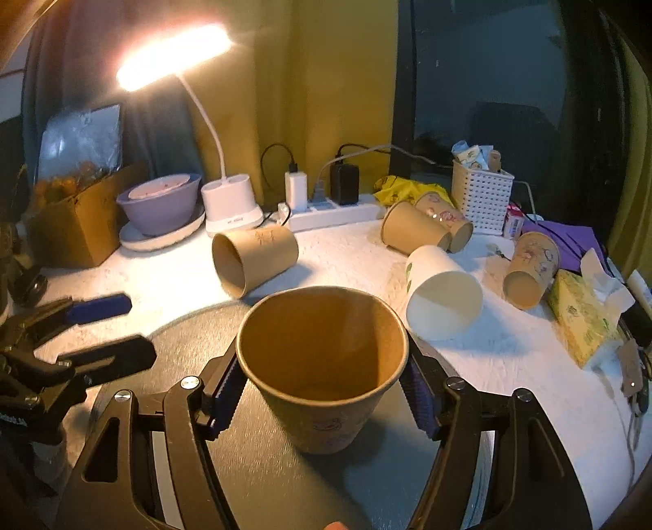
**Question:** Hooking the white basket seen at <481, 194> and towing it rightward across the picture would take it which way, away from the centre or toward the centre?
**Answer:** away from the centre

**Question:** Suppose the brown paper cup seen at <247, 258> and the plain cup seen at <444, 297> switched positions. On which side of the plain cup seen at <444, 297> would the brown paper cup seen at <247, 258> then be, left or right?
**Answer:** right

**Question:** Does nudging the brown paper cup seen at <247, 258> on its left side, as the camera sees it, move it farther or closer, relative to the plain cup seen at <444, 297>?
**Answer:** closer

